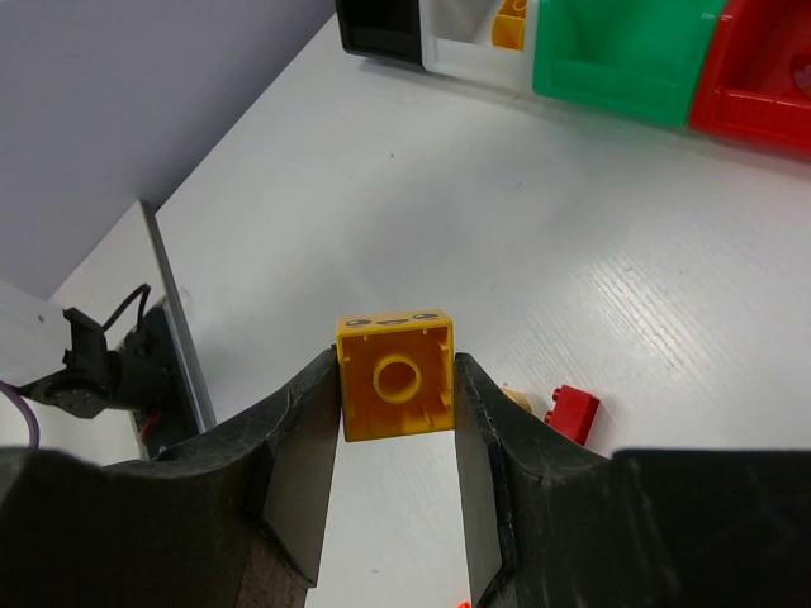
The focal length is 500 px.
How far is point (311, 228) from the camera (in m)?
0.527
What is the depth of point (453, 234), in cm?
43.5
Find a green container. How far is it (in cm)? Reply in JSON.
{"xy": [617, 56], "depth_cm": 39.5}
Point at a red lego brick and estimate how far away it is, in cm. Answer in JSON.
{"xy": [573, 414], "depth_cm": 31.5}
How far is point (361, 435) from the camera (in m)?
0.140
